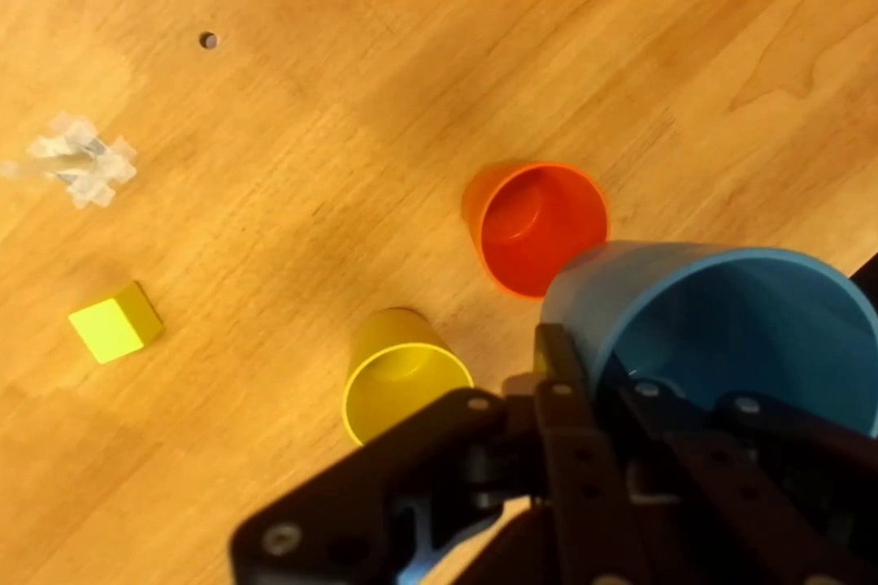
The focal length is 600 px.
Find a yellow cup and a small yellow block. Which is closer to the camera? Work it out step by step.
Yellow cup: pixel (403, 368), depth ≈ 42.6 cm
Small yellow block: pixel (118, 326), depth ≈ 34.9 cm
Depths: 34.9 < 42.6
Closer: small yellow block
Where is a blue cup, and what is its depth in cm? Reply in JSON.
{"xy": [721, 319], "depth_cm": 20.6}
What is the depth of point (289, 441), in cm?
43.0
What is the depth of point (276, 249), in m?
0.381
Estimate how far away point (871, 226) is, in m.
0.472
